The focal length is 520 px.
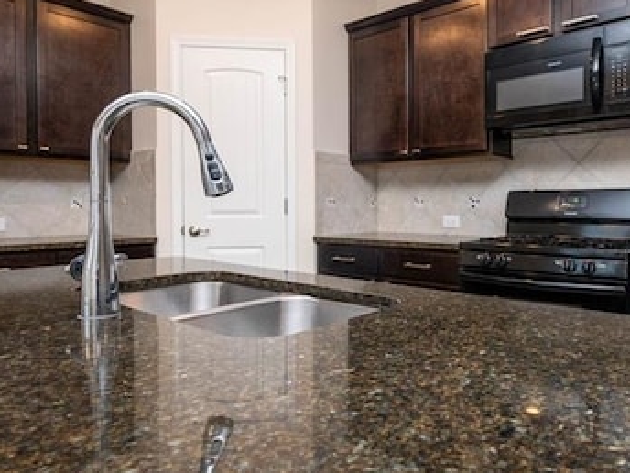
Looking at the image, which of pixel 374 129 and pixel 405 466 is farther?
pixel 374 129

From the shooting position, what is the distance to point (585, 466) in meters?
0.39

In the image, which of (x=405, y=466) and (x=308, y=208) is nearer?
(x=405, y=466)

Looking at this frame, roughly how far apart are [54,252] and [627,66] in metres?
3.09

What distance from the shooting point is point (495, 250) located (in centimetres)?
238

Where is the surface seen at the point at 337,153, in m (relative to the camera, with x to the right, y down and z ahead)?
(0.18, -0.58, 3.56)

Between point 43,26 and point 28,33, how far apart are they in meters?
0.10

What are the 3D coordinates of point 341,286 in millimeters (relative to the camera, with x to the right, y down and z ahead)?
(75, 125, 1318)

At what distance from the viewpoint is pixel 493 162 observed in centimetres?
313

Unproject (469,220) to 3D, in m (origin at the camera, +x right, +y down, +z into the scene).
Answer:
(1.03, -0.10, 3.27)

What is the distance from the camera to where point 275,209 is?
3427mm

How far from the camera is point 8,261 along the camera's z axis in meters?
2.93

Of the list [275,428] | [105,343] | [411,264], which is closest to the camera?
[275,428]

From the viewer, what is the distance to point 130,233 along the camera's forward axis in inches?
143

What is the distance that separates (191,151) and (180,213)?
1.30ft

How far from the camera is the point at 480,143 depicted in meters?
2.82

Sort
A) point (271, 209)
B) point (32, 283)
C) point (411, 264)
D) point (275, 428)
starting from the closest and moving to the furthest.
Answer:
point (275, 428) < point (32, 283) < point (411, 264) < point (271, 209)

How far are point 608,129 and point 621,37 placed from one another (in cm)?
53

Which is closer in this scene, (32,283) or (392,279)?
(32,283)

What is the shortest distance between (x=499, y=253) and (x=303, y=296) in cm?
135

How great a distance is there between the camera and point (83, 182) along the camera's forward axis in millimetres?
3742

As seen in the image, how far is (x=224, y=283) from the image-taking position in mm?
1587

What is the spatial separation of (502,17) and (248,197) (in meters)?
1.86
